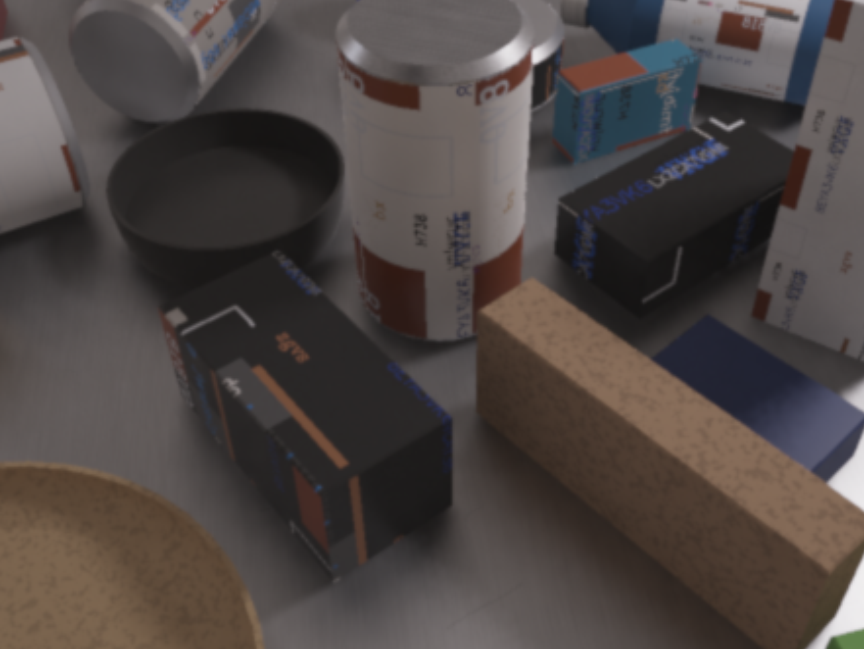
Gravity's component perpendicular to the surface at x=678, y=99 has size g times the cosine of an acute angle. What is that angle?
about 90°

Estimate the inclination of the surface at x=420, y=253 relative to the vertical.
about 0°

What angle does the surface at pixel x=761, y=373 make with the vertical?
about 90°

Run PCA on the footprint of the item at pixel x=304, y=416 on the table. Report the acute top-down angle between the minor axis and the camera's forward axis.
about 53°

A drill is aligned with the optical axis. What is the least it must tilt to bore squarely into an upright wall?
about 45°

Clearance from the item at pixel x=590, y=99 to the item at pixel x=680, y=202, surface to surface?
about 3.0cm

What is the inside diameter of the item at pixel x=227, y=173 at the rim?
about 9.6cm

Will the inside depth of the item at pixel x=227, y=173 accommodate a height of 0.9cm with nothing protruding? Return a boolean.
true

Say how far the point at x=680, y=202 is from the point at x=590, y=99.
about 7.7cm

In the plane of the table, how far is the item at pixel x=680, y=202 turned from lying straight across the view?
about 38°

